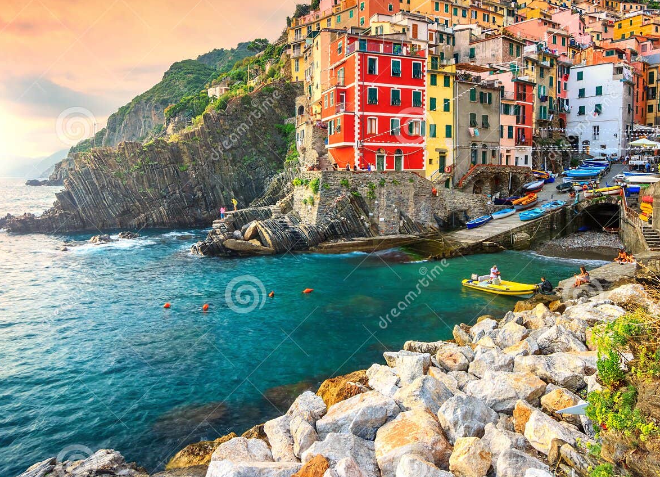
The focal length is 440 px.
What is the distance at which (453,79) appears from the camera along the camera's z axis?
4082 cm

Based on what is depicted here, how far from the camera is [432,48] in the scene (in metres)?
43.4

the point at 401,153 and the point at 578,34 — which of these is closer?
the point at 401,153

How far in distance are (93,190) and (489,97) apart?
49.1 meters

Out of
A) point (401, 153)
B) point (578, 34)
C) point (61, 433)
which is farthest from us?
point (578, 34)

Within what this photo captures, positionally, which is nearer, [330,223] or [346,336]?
[346,336]

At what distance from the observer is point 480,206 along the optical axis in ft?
133

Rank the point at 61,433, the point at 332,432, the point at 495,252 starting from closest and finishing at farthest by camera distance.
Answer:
the point at 332,432 < the point at 61,433 < the point at 495,252

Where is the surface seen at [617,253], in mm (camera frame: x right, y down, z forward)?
(20248, 1016, 31024)

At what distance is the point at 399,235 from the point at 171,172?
35365 millimetres

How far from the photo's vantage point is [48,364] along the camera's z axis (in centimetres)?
1618

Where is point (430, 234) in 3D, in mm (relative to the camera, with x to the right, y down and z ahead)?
(8560, -351, 37542)

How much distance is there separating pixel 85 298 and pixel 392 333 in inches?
689

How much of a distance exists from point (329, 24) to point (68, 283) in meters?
49.2

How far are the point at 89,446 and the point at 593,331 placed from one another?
38.2ft

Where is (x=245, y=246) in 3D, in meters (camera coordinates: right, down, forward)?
(-6.85, 0.58, 35.63)

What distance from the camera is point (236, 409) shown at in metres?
12.6

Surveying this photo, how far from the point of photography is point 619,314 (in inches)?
566

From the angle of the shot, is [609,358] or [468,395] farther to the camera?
[468,395]

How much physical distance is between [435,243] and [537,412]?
2680cm

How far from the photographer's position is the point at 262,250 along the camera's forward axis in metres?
35.4

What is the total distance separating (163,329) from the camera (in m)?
19.6

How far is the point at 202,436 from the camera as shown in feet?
37.4
